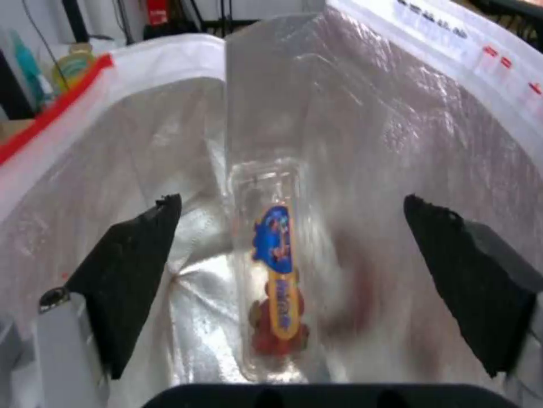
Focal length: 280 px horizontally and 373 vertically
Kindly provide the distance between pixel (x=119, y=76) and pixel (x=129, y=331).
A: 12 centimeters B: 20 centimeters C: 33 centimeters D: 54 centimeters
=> B
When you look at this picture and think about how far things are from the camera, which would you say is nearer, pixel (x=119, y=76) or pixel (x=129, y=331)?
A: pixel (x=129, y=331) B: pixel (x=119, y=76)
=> A
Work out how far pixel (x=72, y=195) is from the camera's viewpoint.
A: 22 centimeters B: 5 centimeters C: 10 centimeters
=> A
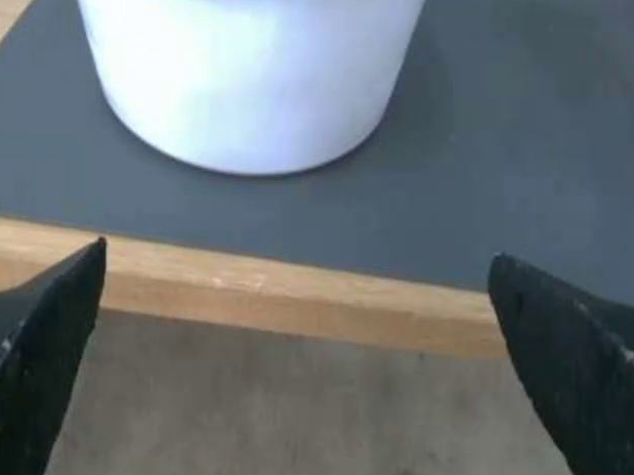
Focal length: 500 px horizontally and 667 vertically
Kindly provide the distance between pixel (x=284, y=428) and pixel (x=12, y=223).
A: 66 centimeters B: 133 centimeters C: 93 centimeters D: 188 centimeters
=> C
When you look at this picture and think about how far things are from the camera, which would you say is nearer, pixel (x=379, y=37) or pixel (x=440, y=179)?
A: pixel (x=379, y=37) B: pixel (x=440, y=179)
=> A
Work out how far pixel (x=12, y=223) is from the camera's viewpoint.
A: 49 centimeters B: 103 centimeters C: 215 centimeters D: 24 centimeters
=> D
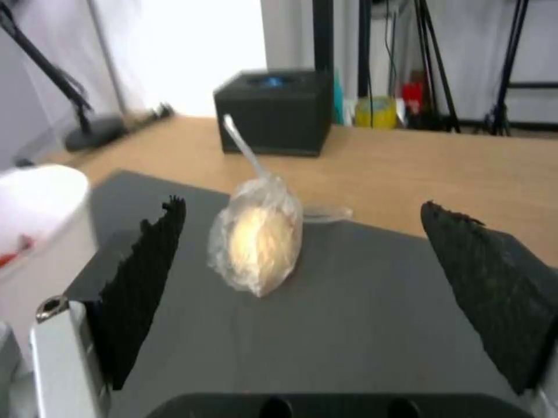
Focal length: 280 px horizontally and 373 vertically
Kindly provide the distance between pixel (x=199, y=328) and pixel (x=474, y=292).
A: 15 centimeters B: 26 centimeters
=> B
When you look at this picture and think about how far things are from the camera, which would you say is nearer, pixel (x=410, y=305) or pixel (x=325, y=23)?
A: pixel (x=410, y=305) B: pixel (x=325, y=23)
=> A
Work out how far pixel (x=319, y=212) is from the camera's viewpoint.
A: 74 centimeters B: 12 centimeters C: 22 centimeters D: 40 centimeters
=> D
